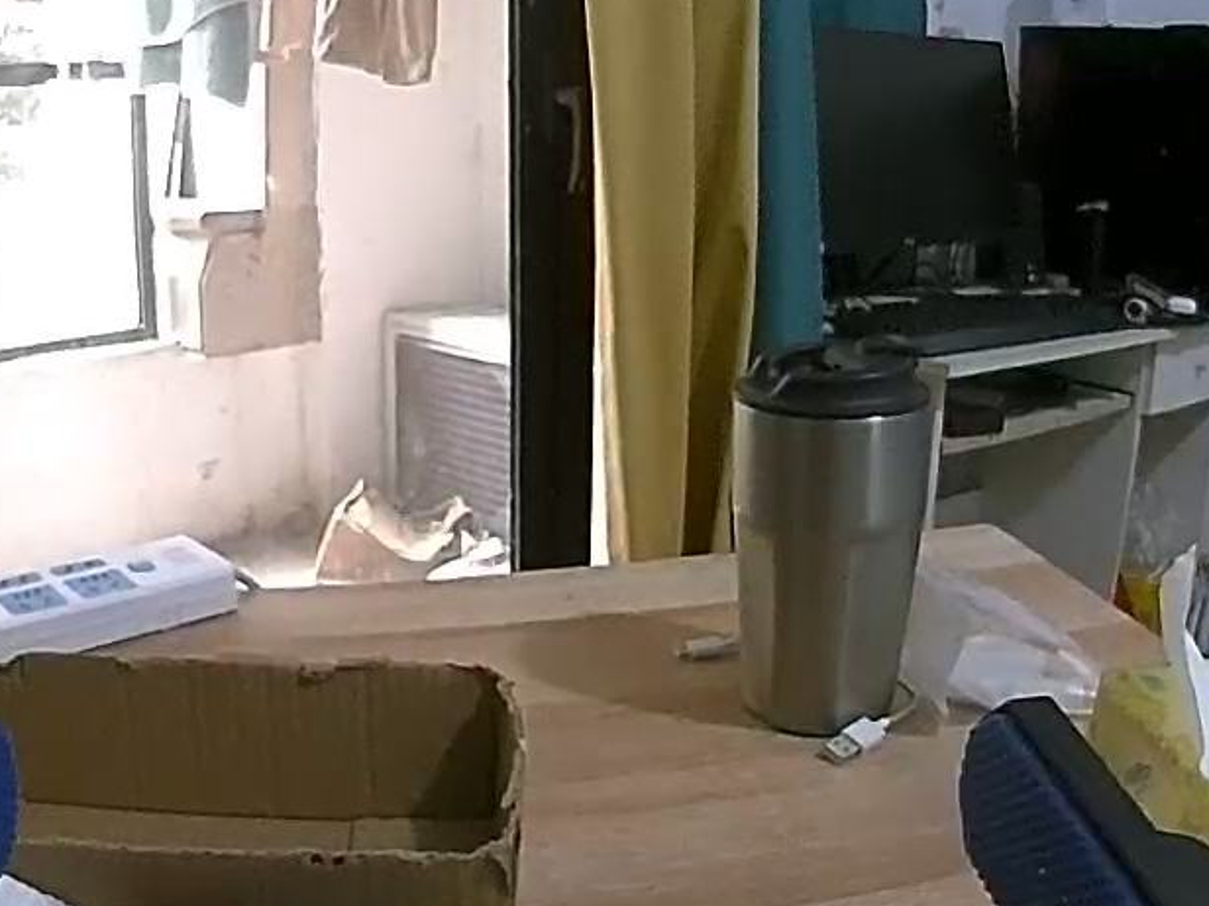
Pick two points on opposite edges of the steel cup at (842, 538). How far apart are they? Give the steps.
Real size ~ 8.4 cm
Edge pixels: (735, 535), (924, 542)
Apparent size = sqrt((924 - 735)**2 + (542 - 535)**2) = 189 px
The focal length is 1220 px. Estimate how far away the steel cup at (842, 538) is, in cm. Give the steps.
Depth = focal length * real size / apparent size = 1220 * 8.4 / 189 = 54.2 cm
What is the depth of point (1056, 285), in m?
1.788
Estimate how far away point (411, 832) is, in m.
0.449
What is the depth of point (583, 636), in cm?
64.1
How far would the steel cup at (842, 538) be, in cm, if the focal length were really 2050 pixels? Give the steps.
Depth = focal length * real size / apparent size = 2050 * 8.4 / 189 = 91.1 cm
